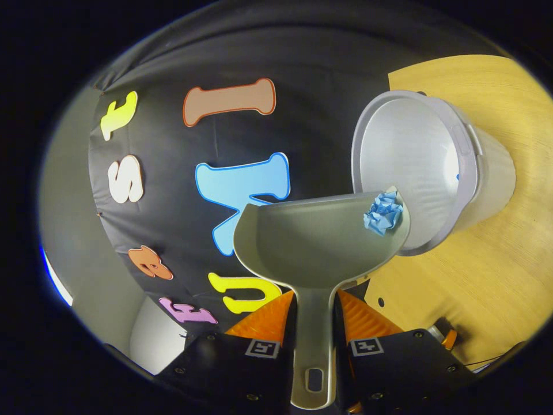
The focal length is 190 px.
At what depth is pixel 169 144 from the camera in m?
0.500

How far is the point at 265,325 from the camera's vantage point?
89 millimetres

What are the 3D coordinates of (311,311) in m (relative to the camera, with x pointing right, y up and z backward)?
(0.020, -0.080, -0.105)

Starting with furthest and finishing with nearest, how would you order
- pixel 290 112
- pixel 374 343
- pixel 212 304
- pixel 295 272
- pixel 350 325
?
pixel 212 304 → pixel 290 112 → pixel 295 272 → pixel 350 325 → pixel 374 343

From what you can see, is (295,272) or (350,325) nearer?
(350,325)

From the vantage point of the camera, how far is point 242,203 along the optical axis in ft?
1.891

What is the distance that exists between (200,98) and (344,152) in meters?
0.521

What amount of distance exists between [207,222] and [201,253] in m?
0.141

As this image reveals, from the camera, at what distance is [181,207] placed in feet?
1.861

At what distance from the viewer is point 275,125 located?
517mm

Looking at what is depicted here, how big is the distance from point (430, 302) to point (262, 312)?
49.4 centimetres

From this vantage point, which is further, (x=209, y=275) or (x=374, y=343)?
(x=209, y=275)

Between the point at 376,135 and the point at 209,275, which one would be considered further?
the point at 209,275

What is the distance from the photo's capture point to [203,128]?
0.498 metres

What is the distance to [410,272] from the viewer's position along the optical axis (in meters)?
0.405

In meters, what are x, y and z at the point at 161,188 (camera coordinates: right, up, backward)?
(-0.398, 0.073, -0.543)

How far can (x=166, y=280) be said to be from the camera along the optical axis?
661 mm

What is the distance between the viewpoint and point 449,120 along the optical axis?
0.079m

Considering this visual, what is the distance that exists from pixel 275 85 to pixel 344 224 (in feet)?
1.817

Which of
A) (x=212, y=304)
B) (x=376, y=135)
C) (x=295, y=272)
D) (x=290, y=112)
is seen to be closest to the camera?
(x=295, y=272)

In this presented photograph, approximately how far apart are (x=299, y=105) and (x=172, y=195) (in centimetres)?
52.3

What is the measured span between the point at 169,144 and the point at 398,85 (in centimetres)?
78.4

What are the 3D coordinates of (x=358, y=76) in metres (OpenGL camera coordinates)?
(0.260, 0.547, -0.458)
